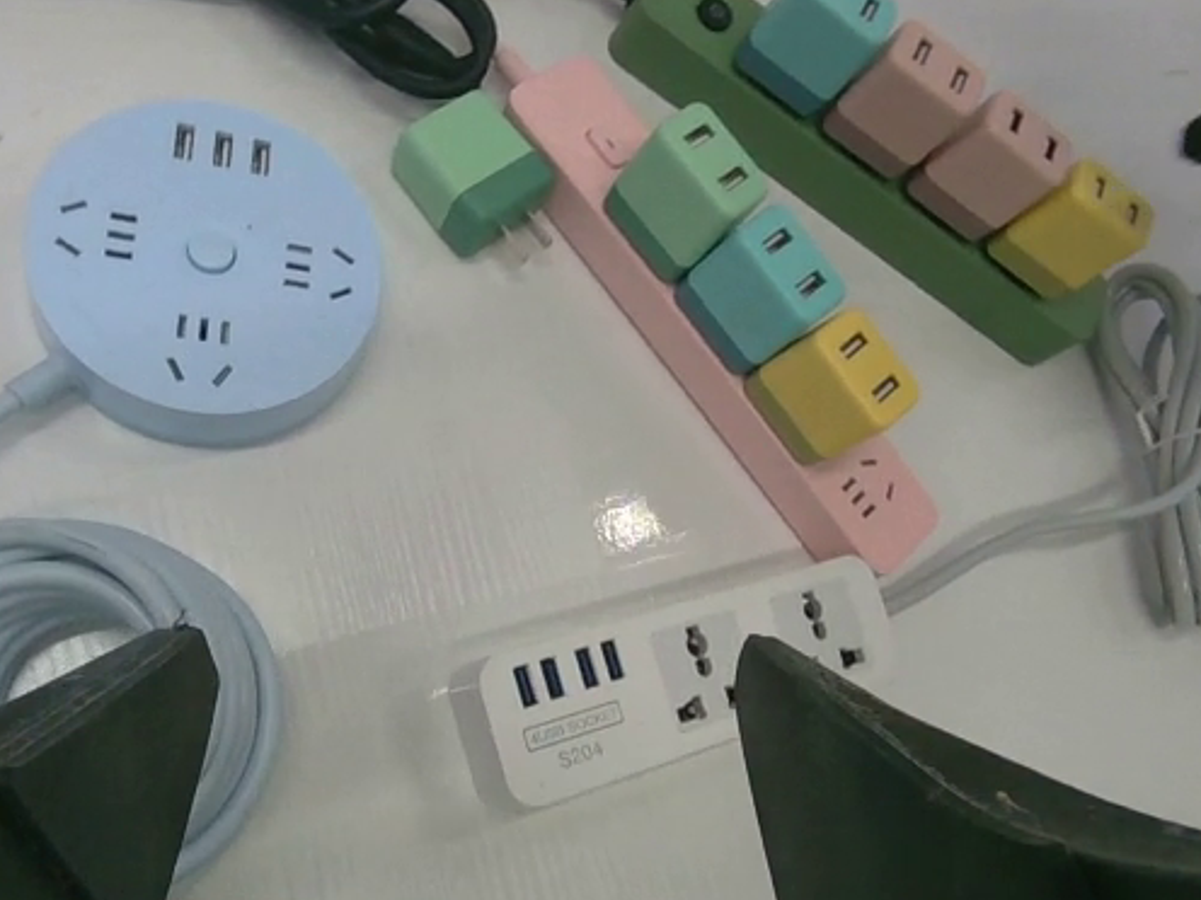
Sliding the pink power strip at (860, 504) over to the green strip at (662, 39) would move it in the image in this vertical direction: up.
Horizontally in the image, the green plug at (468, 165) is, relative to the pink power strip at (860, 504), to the left.
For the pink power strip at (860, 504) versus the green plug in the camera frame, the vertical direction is down.
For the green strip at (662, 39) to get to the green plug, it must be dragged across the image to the left.
